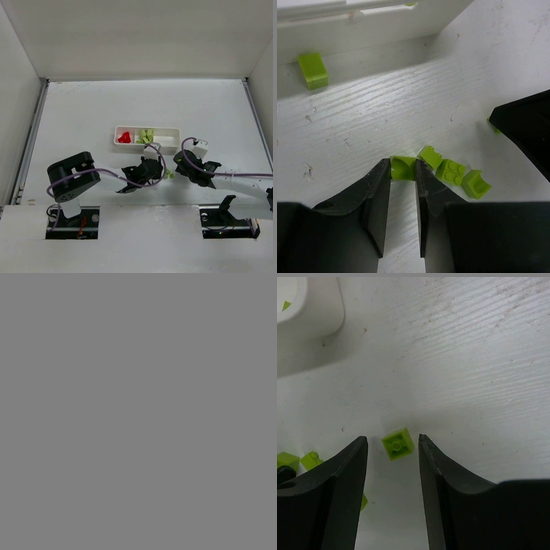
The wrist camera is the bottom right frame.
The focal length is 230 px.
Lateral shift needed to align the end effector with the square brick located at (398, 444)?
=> 0.4 cm to the right.
